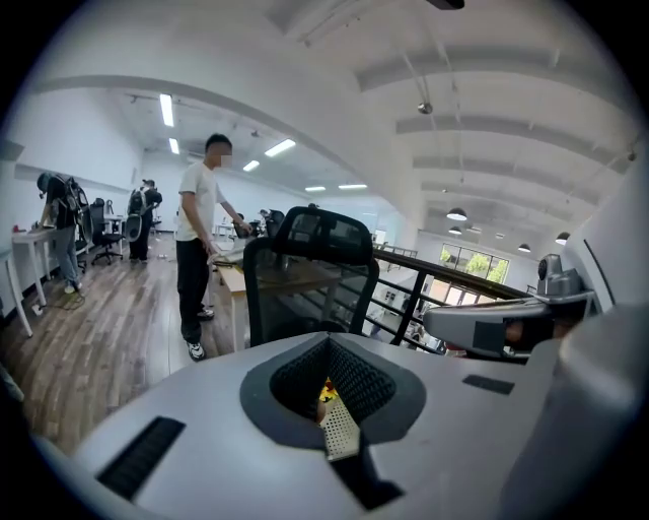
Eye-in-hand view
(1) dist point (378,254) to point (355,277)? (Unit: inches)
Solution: 24.3 in
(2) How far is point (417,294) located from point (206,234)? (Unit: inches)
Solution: 62.6 in
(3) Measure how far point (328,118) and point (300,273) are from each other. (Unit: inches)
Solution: 88.1 in
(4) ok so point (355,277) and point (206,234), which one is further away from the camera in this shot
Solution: point (206,234)
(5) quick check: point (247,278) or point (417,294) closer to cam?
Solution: point (247,278)
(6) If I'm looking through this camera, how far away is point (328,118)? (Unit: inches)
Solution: 65.3 in
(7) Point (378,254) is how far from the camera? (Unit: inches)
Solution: 45.6 in
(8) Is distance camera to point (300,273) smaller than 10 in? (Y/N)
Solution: N
